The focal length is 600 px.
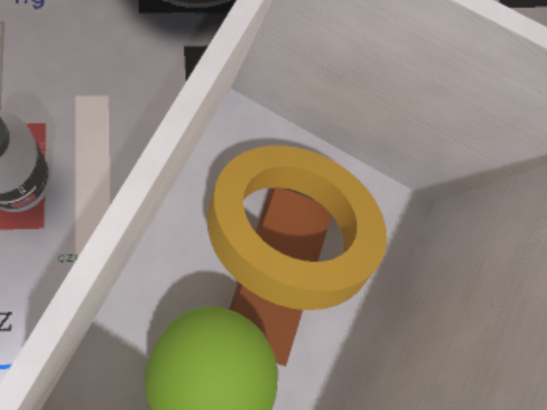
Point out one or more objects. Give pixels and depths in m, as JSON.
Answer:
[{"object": "bottle", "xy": [0, 159], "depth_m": 0.331}]

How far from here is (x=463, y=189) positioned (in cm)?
46.1

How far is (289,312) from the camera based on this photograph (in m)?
0.44

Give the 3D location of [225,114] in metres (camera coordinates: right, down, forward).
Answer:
(-0.038, -0.072, 0.478)

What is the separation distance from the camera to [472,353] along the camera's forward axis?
351 mm

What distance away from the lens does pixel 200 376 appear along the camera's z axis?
34.8 cm

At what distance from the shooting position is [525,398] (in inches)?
11.71

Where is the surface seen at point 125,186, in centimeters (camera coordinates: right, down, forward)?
(-5.9, -0.7, 23.6)

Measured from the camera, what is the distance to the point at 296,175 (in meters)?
0.44

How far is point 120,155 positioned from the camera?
0.46m

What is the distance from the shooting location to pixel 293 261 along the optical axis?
0.39m

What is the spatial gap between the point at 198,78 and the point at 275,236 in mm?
213
